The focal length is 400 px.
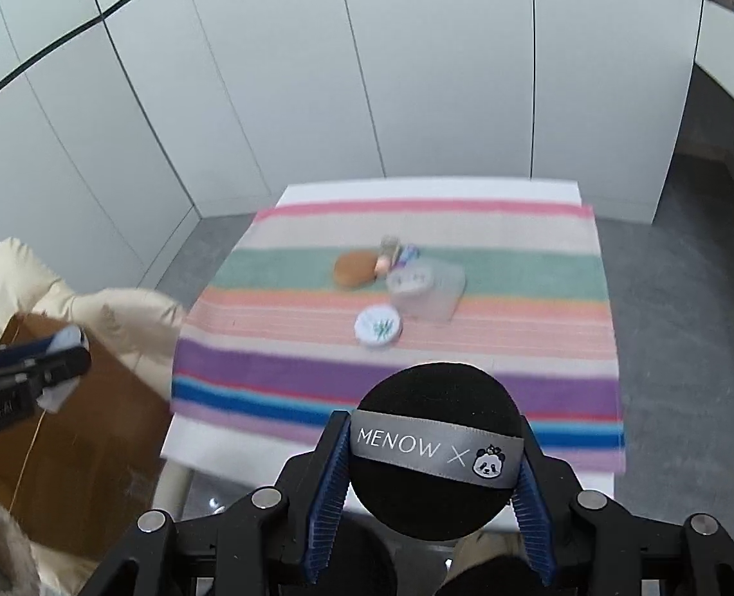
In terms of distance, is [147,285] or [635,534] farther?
[147,285]

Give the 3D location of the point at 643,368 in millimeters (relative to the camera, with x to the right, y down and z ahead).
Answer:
(678, 168, 794)

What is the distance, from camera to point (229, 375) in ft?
1.669

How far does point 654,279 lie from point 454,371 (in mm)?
1159

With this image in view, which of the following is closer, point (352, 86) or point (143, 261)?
point (352, 86)

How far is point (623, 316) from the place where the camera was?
0.896 meters

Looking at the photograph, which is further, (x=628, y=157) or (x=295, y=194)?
(x=628, y=157)

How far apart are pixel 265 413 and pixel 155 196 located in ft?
4.354

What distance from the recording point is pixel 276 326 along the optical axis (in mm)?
542

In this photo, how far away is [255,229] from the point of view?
70.4 cm

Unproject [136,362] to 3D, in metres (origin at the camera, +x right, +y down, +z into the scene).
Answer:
(-0.430, 0.109, 0.637)

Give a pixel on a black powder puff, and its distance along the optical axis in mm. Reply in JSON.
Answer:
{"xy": [435, 507], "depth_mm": 93}

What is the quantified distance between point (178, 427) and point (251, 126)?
1079 mm

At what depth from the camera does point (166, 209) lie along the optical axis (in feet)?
4.854

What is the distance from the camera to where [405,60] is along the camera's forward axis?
0.936 meters

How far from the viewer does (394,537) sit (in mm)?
737

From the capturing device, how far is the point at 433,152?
1151 mm

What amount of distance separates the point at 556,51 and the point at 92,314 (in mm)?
1180
